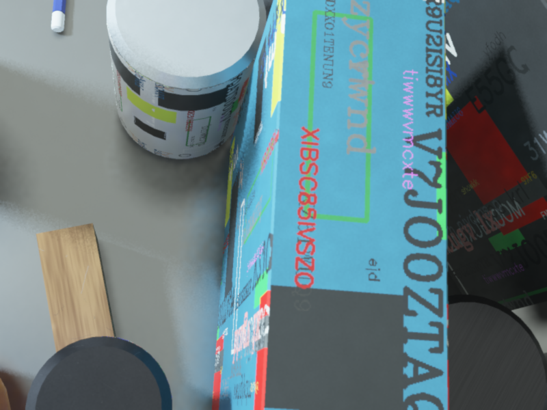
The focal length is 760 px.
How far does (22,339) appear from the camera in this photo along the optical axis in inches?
15.91

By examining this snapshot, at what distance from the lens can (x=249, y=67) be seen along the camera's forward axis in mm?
355

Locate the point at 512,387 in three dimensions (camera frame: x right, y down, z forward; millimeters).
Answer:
(103, 79, 326)

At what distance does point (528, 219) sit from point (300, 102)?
5.88 inches

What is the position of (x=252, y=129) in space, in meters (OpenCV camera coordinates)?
(-0.009, -0.033, 0.329)

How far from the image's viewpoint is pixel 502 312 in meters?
0.33

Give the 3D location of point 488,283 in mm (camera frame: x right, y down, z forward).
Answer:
(118, 43, 413)

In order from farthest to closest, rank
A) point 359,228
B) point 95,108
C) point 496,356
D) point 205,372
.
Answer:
point 95,108, point 205,372, point 496,356, point 359,228

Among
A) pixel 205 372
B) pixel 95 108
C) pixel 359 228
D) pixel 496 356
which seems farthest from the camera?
pixel 95 108

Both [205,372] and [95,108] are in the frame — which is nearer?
[205,372]

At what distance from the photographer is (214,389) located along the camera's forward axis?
0.41 meters

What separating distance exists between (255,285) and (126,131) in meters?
0.20

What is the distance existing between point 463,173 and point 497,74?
0.07 m

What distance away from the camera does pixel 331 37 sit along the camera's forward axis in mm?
263

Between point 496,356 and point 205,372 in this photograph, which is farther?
point 205,372

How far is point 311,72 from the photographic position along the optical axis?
0.846ft

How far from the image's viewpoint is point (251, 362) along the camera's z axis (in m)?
0.26

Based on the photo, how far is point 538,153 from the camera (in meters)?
0.32

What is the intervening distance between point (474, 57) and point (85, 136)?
0.23 meters

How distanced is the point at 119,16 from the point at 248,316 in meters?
0.15

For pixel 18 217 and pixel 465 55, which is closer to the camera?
pixel 465 55

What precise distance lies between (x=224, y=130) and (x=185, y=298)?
0.10 m

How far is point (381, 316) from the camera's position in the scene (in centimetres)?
24.0
